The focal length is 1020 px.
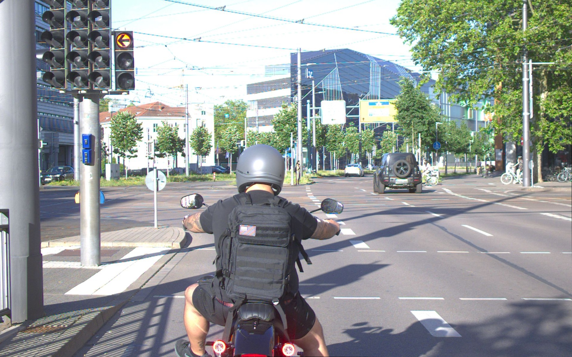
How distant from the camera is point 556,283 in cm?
1314

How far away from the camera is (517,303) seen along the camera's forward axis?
11.1m

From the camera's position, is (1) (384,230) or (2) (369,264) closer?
(2) (369,264)

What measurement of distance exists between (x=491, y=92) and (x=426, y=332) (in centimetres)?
5631

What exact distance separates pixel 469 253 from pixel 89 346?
1000 cm

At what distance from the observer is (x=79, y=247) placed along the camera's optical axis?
55.6 ft

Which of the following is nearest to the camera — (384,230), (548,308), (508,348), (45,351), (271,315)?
(271,315)

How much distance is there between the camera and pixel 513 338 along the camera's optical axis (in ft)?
29.2

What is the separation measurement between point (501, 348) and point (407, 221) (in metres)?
16.4

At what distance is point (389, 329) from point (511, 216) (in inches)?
727

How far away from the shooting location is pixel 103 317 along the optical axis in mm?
9076

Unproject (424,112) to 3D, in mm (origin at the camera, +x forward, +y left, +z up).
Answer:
(74116, -10171, 4508)

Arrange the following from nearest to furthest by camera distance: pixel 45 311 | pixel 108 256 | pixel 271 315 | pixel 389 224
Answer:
pixel 271 315 → pixel 45 311 → pixel 108 256 → pixel 389 224

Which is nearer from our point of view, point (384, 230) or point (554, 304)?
point (554, 304)

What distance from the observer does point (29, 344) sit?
7754 millimetres

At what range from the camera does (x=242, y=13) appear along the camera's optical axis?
27660 millimetres

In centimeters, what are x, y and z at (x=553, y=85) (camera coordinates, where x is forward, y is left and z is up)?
(6565, -1734, 574)

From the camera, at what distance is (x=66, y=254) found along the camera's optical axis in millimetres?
15908

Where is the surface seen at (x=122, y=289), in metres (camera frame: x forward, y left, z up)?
(11.75, 1.86, -1.31)

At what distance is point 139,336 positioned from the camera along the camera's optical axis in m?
8.89

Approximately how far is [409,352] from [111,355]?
2.37 metres

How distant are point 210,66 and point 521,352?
34959 millimetres

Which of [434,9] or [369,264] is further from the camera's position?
[434,9]
